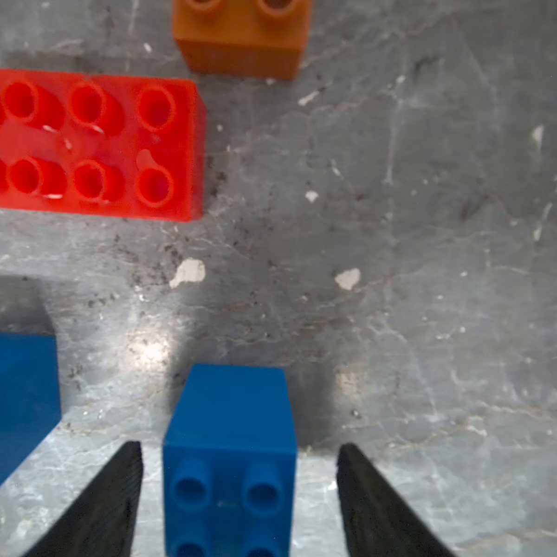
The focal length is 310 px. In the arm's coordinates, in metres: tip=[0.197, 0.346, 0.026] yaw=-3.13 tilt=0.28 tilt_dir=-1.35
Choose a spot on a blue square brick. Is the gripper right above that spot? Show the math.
Blue square brick: pixel (229, 434)
Where the gripper would land: (245, 457)
Error right in the picture ≈ -0.003 m
Error up in the picture ≈ 0.019 m
Picture right, in the arm's axes = (cos(yaw), sin(yaw)) = (cos(-3.13), sin(-3.13)) = (-1.000, -0.012)
Picture up, in the arm's axes = (-sin(yaw), cos(yaw)) = (0.012, -1.000)
Move = error right · picture right + error up · picture up = -0.003 · (-1.000, -0.012) + 0.019 · (0.012, -1.000) = (0.003, -0.019) m
New position = tip + move = (0.197, 0.346) + (0.003, -0.019) = (0.200, 0.327) m
Length of the move = √(0.003² + (-0.019)²) = 0.019 m
Lined up (within 0.02 m)? 0.019 < 0.02, so yes
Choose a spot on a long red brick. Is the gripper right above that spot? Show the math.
Long red brick: pixel (70, 144)
Where the gripper would land: (245, 457)
Error right in the picture ≈ -0.047 m
Error up in the picture ≈ 0.085 m
Picture right, in the arm's axes = (cos(yaw), sin(yaw)) = (cos(-3.13), sin(-3.13)) = (-1.000, -0.012)
Picture up, in the arm's axes = (-sin(yaw), cos(yaw)) = (0.012, -1.000)
Move = error right · picture right + error up · picture up = -0.047 · (-1.000, -0.012) + 0.085 · (0.012, -1.000) = (0.048, -0.084) m
New position = tip + move = (0.197, 0.346) + (0.048, -0.084) = (0.245, 0.262) m
Length of the move = √(0.048² + (-0.084)²) = 0.097 m
Lined up (within 0.02 m)? 0.097 ≥ 0.02, so no
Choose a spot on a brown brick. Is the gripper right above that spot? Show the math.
Brown brick: pixel (242, 38)
Where the gripper would land: (245, 457)
Error right in the picture ≈ -0.002 m
Error up in the picture ≈ 0.105 m
Picture right, in the arm's axes = (cos(yaw), sin(yaw)) = (cos(-3.13), sin(-3.13)) = (-1.000, -0.012)
Picture up, in the arm's axes = (-sin(yaw), cos(yaw)) = (0.012, -1.000)
Move = error right · picture right + error up · picture up = -0.002 · (-1.000, -0.012) + 0.105 · (0.012, -1.000) = (0.003, -0.105) m
New position = tip + move = (0.197, 0.346) + (0.003, -0.105) = (0.200, 0.241) m
Length of the move = √(0.003² + (-0.105)²) = 0.105 m
Lined up (within 0.02 m)? 0.105 ≥ 0.02, so no
